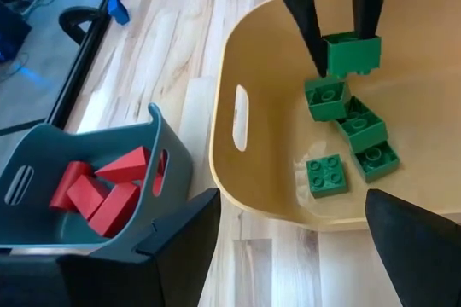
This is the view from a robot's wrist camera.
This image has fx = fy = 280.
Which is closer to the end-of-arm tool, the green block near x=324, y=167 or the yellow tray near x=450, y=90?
The green block.
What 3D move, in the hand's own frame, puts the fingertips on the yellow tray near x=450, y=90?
Right by 16.7 cm / up by 2.4 cm / forward by 18.0 cm.
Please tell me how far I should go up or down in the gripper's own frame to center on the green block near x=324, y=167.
Down by 4.3 cm.
